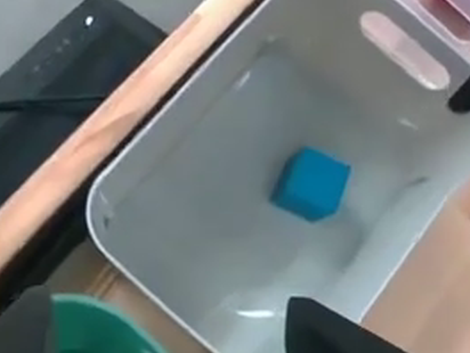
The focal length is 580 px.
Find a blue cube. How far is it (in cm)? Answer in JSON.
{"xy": [314, 177], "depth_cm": 31.6}
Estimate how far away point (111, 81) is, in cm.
73.2
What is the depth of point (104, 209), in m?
0.289
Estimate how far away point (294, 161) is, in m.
0.320
